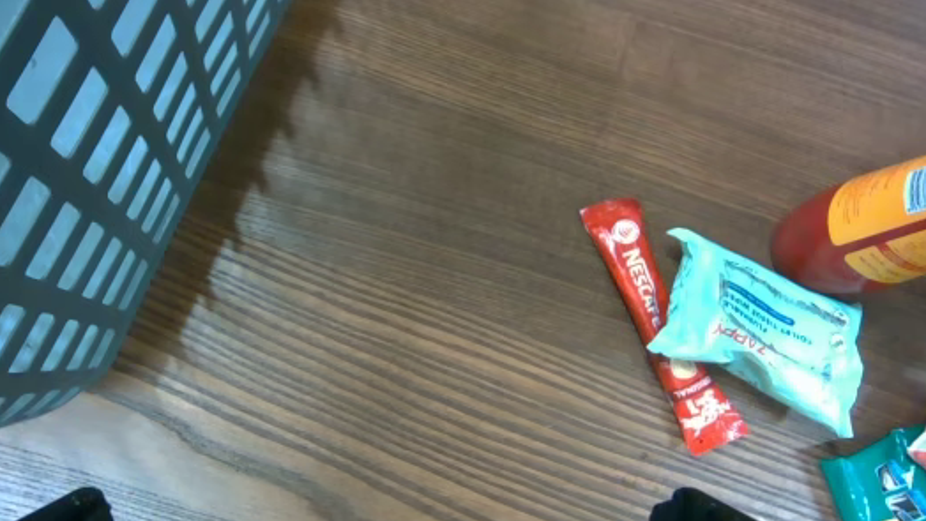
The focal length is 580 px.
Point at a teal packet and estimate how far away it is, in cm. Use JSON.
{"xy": [750, 322], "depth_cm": 30.3}
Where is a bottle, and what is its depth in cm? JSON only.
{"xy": [868, 235], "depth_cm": 28.4}
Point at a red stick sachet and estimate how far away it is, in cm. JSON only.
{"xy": [711, 421], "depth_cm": 31.7}
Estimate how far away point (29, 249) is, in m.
0.18
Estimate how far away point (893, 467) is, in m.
0.32
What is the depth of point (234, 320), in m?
0.32
